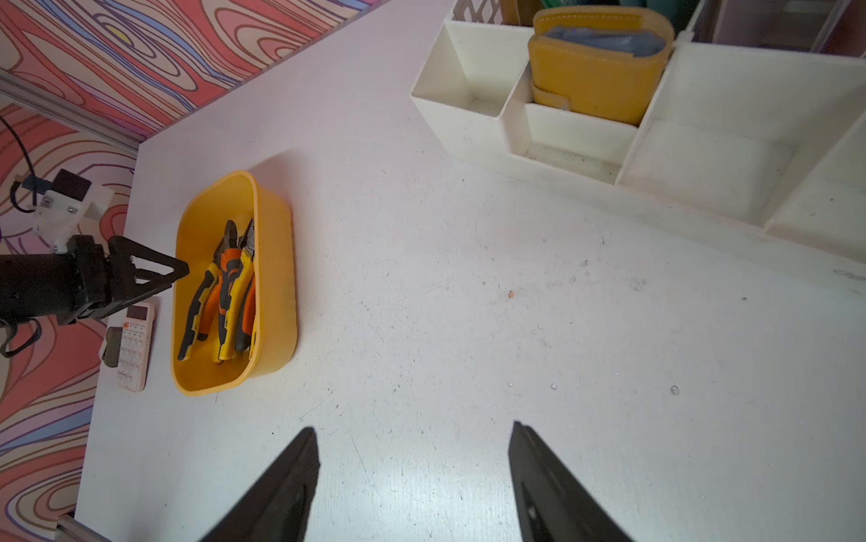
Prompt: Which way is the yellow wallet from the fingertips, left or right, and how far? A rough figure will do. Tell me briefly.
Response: Looks like 0.10 m to the right.

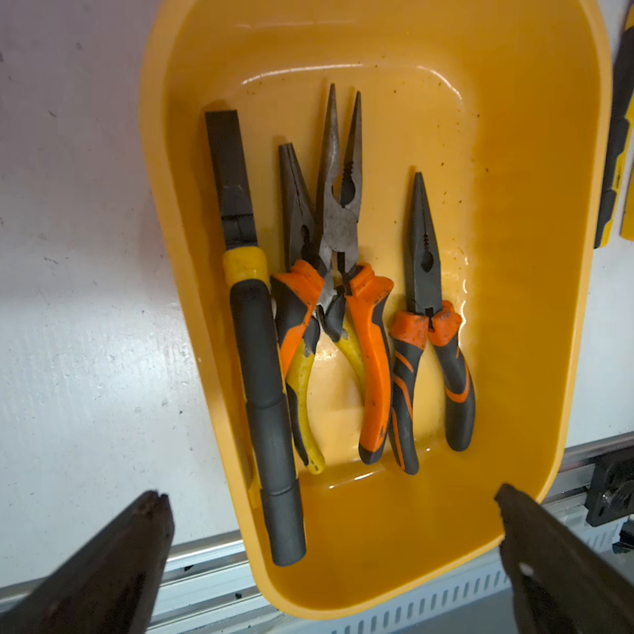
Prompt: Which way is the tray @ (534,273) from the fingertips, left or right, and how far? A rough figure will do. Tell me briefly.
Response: Looks like 0.10 m to the right.

